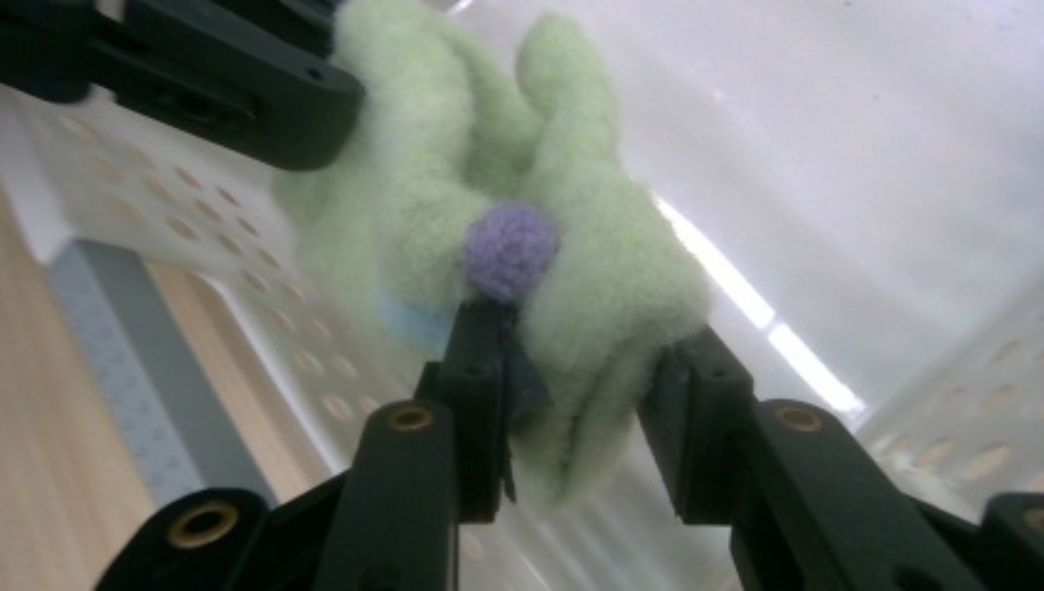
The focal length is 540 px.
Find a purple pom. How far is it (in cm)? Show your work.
Pixel: (513, 240)
Opposite edges: (481, 221), (538, 278)
Size in pixels = sqrt((538 - 481)^2 + (278 - 221)^2) = 81 px
Real size: about 1.2 cm
Depth = focal length * real size / size in pixels = 540 * 1.2 / 81 = 8.0 cm
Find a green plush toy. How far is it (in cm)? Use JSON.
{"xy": [422, 222], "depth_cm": 7.8}
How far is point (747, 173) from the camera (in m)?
0.16
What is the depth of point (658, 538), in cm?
14.2
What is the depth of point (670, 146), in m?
0.17
